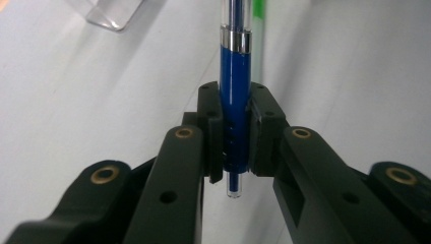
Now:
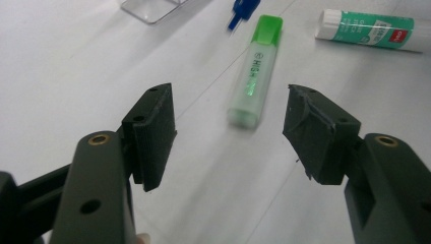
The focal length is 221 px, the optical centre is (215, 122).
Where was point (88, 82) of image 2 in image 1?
[77, 116]
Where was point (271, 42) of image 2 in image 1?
[254, 14]
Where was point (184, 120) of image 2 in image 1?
hidden
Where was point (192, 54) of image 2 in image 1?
[171, 53]
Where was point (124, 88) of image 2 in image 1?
[111, 114]
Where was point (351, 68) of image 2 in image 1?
[361, 17]
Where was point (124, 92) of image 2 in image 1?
[112, 117]
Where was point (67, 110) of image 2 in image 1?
[65, 151]
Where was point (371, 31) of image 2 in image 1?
out of view
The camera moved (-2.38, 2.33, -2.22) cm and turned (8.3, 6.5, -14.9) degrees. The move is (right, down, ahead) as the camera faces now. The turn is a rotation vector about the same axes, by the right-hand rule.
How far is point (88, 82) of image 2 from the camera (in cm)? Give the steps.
In image 1: (77, 116)
Lens distortion: small
With the camera's turn undone = (77, 116) rotated by (-8.3, -6.5, 14.9) degrees = (43, 107)
Shift in x = 43 - 88 = -45 px
Pixels from centre = 43 - 215 = -172 px
Depth = (focal length * move right - pixels from centre * move ahead) / shift = (221 * (-2.38) - (-172) * (-2.22)) / (-45) = (-525.98 - 381.84) / (-45) = -907.82 / (-45) = 20.2 cm
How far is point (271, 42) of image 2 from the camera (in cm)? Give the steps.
In image 1: (254, 14)
Lens distortion: small
With the camera's turn undone = (254, 14) rotated by (-8.3, -6.5, 14.9) degrees = (248, 62)
Shift in x = 248 - 271 = -23 px
Pixels from centre = 248 - 215 = 33 px
Depth = (focal length * move right - pixels from centre * move ahead) / shift = (221 * (-2.38) - 33 * (-2.22)) / (-23) = (-525.98 - (-73.26)) / (-23) = -452.72 / (-23) = 19.7 cm
